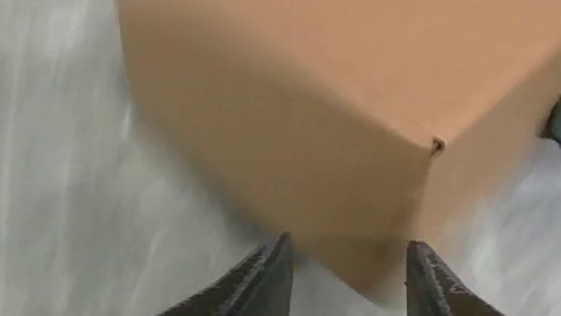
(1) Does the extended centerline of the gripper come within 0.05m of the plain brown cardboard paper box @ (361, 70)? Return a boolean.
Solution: True
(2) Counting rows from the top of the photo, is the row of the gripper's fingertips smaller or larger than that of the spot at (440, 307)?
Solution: Smaller
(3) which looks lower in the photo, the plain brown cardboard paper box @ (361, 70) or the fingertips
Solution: The fingertips
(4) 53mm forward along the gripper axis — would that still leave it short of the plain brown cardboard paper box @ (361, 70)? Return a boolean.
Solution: False
